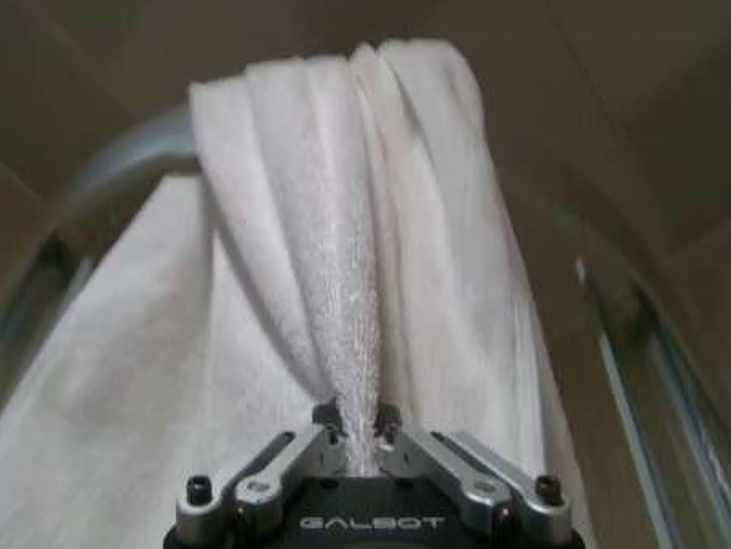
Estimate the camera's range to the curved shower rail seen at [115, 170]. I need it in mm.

507 mm.

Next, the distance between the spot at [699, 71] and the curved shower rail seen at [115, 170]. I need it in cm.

83.9 cm.

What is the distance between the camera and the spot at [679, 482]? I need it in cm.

44.8 cm.

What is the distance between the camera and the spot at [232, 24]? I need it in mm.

795 mm.

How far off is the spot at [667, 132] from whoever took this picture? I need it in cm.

87.5 cm.

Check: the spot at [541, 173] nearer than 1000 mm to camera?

Yes.

